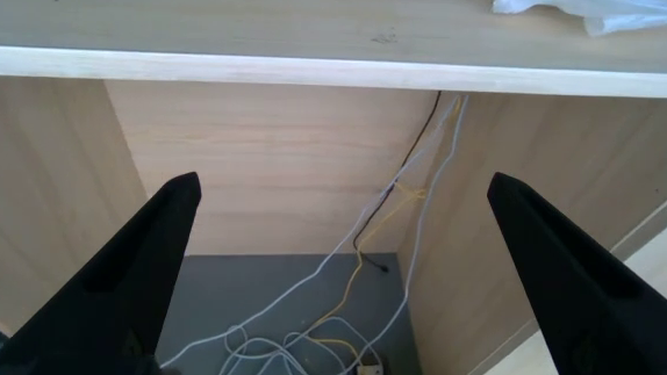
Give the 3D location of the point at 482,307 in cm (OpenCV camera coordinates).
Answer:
(30.5, 24.5, 78.5)

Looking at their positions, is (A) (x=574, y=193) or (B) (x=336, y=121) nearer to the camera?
(A) (x=574, y=193)

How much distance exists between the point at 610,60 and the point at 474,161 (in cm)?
57.6

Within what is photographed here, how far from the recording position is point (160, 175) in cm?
99.9

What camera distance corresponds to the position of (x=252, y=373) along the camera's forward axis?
41.11 inches

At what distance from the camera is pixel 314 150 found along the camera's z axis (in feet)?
3.219

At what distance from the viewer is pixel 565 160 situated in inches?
22.78

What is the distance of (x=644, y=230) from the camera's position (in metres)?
0.443

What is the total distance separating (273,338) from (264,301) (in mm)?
119

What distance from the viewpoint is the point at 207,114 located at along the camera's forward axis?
0.877 meters

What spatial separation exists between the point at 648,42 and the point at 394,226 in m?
0.960

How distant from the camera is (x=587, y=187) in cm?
53.6

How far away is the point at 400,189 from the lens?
1.100m

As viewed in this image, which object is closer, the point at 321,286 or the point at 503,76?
the point at 503,76

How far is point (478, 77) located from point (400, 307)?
1.060m

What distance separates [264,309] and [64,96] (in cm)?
77.9

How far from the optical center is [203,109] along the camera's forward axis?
2.849 ft

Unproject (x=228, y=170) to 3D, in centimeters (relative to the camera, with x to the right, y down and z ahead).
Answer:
(-27.4, -4.5, 100.2)

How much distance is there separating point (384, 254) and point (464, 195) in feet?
1.654

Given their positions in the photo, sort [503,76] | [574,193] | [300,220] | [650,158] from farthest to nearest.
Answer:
1. [300,220]
2. [574,193]
3. [650,158]
4. [503,76]

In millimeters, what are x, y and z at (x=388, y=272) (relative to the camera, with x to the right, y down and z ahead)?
(185, 282, 1271)

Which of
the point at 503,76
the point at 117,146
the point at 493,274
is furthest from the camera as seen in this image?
the point at 117,146
